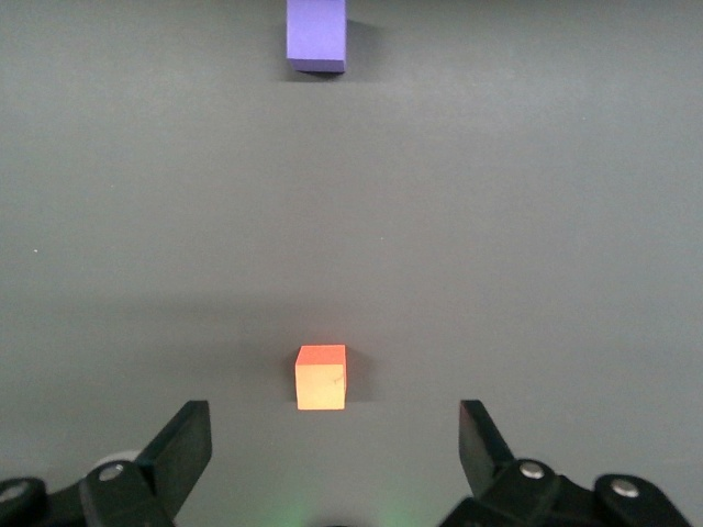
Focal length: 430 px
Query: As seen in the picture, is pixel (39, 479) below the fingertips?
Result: Yes
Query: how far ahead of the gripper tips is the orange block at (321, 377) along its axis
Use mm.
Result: Around 357 mm
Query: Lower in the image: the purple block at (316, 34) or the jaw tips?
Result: The jaw tips
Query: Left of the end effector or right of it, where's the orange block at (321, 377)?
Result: Left
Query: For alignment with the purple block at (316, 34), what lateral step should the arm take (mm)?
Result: 26 mm left
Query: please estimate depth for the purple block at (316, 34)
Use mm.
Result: Around 447 mm
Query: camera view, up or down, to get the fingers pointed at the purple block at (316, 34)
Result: Up
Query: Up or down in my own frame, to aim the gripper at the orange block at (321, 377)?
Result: Down
